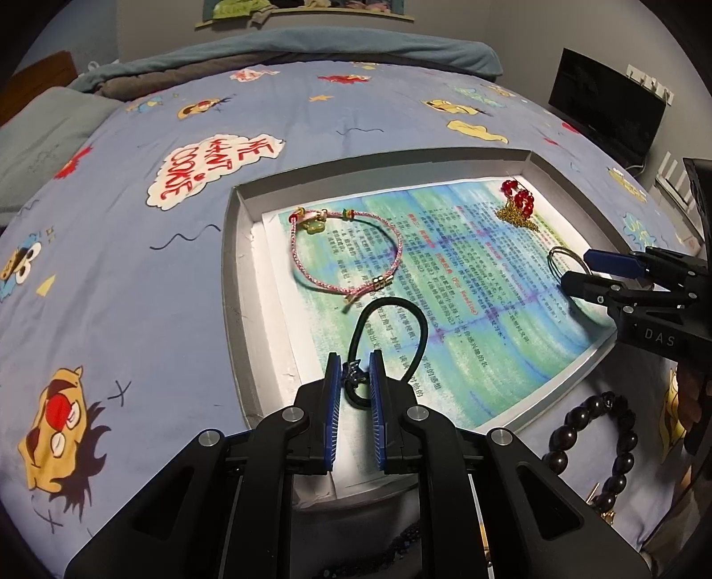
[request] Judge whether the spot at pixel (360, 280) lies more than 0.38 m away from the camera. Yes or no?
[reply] no
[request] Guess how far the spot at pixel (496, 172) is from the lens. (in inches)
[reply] 9.1 in
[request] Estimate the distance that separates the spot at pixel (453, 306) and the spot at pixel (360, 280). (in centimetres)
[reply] 5.5 cm
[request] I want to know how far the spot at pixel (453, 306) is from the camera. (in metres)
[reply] 0.149 m
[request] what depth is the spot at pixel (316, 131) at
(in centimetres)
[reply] 29.0 cm
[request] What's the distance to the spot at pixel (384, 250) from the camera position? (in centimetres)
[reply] 17.3 cm
